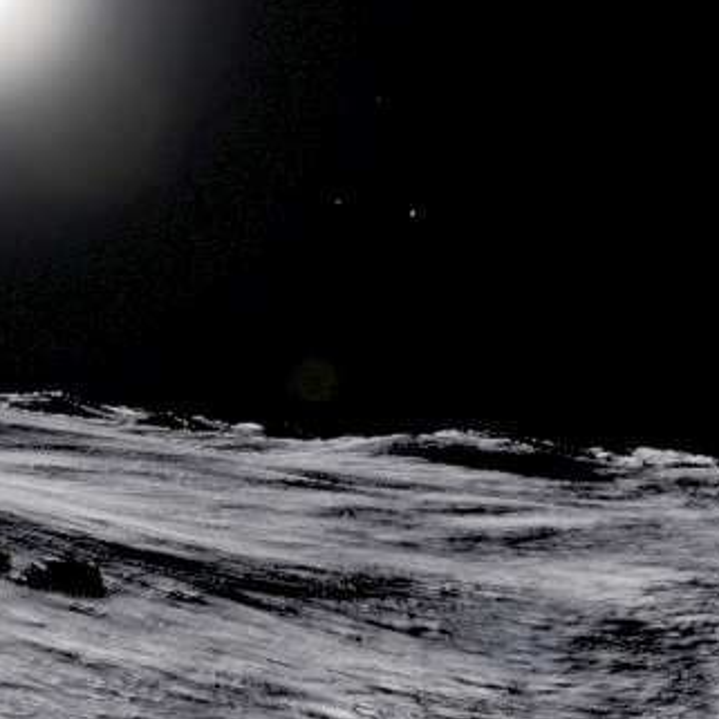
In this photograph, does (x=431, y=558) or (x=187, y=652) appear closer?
(x=187, y=652)

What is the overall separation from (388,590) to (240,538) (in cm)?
1144

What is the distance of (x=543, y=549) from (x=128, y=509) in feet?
115

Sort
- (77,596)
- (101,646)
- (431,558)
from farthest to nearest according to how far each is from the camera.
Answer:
(431,558)
(77,596)
(101,646)

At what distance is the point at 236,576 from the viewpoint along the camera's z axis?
31305mm

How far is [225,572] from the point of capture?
3162 centimetres

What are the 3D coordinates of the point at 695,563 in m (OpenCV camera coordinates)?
(29.76, 18.63, 59.08)

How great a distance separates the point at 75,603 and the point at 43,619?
8.03 ft

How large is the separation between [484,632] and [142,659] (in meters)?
18.5

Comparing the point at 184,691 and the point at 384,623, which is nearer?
the point at 184,691

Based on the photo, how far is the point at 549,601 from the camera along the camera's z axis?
3947cm

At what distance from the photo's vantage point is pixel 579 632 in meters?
33.2

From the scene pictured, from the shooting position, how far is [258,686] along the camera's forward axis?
17.2 m

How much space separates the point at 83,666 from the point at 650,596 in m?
40.1

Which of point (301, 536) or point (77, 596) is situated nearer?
point (77, 596)

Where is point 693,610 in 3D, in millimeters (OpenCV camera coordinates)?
(20790, 15994, 41030)

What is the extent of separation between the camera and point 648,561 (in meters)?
59.2

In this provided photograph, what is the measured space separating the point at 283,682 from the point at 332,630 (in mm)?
8327

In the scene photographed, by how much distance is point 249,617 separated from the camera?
25.1 meters

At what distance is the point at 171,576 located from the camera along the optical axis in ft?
91.3

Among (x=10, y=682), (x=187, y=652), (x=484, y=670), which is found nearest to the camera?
(x=10, y=682)

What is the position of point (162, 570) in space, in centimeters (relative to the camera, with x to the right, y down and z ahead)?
(-799, 897, 2861)

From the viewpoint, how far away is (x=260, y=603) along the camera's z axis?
2771 cm
